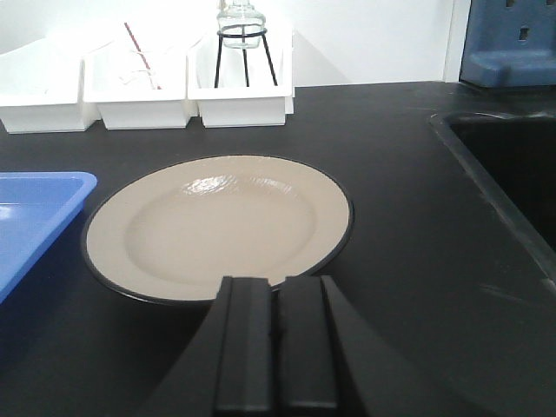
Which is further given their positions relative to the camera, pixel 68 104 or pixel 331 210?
pixel 68 104

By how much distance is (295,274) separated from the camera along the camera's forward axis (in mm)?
296

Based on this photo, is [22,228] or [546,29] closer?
[22,228]

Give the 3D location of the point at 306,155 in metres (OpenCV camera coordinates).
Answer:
(0.040, -0.055, 0.582)

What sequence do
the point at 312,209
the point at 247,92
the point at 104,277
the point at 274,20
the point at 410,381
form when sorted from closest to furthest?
the point at 410,381, the point at 104,277, the point at 312,209, the point at 247,92, the point at 274,20

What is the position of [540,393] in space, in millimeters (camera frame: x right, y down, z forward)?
(163, 122, 267)

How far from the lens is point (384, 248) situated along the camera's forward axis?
0.399 metres

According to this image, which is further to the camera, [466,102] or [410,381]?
[466,102]

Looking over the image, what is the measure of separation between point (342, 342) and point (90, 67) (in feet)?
2.241

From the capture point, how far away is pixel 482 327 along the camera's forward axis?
31.4 centimetres

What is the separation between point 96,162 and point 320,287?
555 millimetres

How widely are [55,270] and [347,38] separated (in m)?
0.641

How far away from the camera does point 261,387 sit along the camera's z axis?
75 mm

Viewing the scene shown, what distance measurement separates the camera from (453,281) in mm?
356

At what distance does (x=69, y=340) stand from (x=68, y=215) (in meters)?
0.135

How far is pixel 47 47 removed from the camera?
80.0 centimetres

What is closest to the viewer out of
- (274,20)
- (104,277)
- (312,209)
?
(104,277)

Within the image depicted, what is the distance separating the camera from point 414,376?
7.3cm

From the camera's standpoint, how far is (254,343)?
3.38 inches

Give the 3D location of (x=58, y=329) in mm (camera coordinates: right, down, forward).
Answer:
(-167, 103, 334)

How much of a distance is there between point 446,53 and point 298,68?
276mm

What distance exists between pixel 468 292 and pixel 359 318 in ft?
0.949

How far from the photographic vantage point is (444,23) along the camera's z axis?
78.7cm
